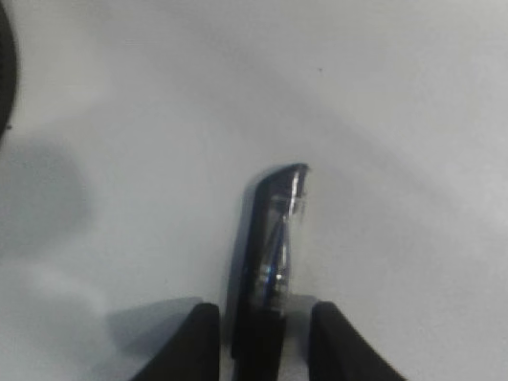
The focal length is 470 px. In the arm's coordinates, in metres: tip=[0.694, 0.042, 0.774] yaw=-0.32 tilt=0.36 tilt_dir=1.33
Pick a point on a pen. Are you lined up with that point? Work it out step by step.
Pen: pixel (270, 288)
Going straight down, the gripper lands at: (264, 337)
Offset right in the image ≈ 0.002 m
Offset up in the image ≈ 0.013 m
Image right, in the arm's axes = (cos(yaw), sin(yaw)) = (cos(-0.32), sin(-0.32)) = (0.949, -0.315)
Image up, in the arm's axes = (-sin(yaw), cos(yaw)) = (0.315, 0.949)
Move = offset right × image right + offset up × image up = 0.002 × (0.949, -0.315) + 0.013 × (0.315, 0.949) = (0.006, 0.012) m
Goal = tip + move = (0.694, 0.042) + (0.006, 0.012) = (0.700, 0.054) m
Length of the move = √(0.006² + 0.012²) = 0.013 m
Lined up (within 0.02 m)? 0.013 < 0.02, so yes
